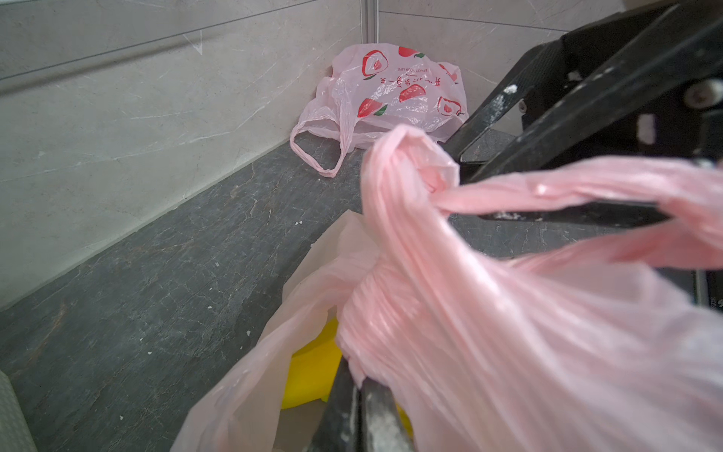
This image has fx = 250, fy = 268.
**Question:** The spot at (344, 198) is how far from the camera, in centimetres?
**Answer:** 46 cm

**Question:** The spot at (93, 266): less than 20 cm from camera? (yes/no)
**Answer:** No

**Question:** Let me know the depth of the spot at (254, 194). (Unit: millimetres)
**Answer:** 476 mm

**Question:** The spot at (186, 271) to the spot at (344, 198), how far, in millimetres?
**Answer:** 266 mm

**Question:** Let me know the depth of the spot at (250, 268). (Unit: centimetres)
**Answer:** 37 cm

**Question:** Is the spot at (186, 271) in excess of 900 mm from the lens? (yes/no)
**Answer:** No

